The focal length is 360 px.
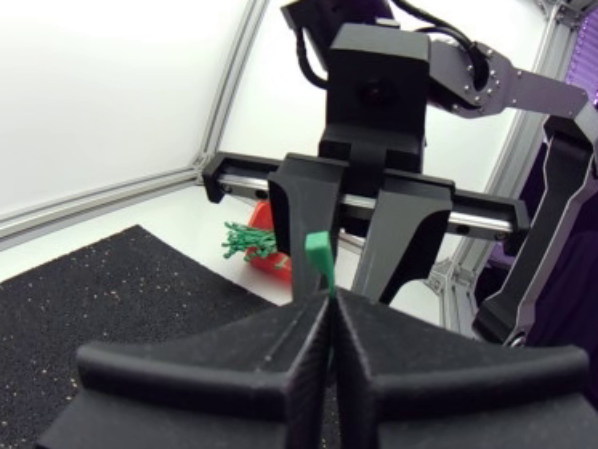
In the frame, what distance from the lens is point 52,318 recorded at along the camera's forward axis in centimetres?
36.3

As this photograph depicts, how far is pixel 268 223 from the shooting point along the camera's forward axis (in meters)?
0.691

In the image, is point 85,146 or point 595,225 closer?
point 85,146

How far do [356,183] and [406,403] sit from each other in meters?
0.134

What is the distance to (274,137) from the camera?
912mm

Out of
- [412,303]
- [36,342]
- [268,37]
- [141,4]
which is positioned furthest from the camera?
[268,37]

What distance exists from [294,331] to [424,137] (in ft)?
0.412

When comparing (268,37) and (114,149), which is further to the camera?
(268,37)

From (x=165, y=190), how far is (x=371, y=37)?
76.6cm

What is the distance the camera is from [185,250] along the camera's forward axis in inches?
25.20

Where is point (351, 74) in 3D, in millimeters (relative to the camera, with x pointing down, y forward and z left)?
(-63, 142, -22)

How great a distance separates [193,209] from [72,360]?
514 millimetres

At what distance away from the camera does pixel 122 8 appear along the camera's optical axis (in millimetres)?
497

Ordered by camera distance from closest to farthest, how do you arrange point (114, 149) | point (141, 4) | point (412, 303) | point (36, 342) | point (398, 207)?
point (398, 207) < point (36, 342) < point (141, 4) < point (114, 149) < point (412, 303)

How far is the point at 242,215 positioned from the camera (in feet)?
2.844

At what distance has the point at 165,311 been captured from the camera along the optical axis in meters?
0.465

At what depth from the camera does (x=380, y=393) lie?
0.037 meters

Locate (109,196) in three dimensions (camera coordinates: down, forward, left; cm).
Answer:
(-4.8, 64.3, 37.2)

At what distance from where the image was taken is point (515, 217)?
0.150 m

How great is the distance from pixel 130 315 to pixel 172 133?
0.511 meters

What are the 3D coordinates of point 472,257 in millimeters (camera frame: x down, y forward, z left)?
(83, 791, -408)

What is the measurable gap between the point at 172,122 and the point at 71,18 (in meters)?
0.392

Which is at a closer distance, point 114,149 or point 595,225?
point 114,149
